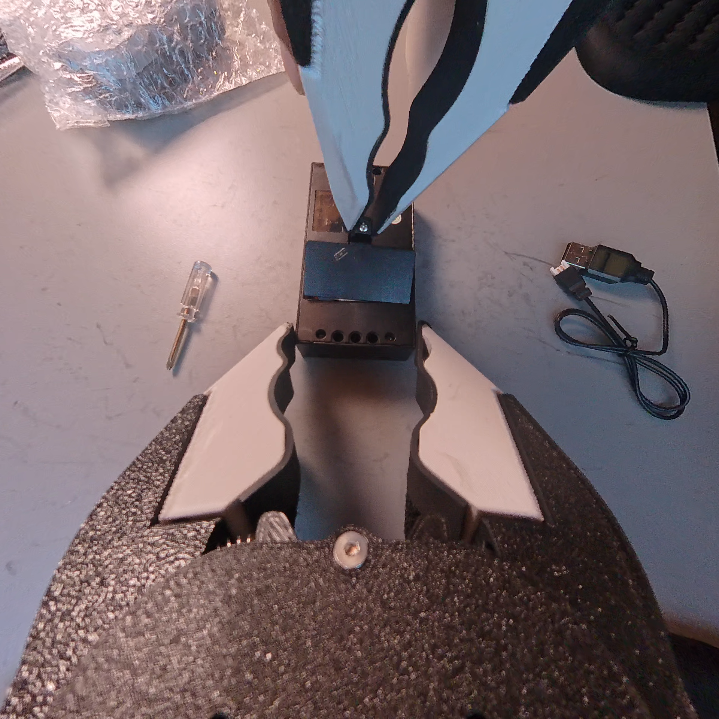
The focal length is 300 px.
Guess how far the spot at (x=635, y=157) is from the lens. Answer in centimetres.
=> 20.3
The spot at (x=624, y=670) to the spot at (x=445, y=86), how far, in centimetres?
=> 13.4
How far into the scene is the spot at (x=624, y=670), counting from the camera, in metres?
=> 0.043
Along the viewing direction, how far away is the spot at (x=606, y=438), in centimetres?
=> 15.4
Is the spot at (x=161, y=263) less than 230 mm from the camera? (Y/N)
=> Y
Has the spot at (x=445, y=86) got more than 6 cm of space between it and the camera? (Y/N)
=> Y
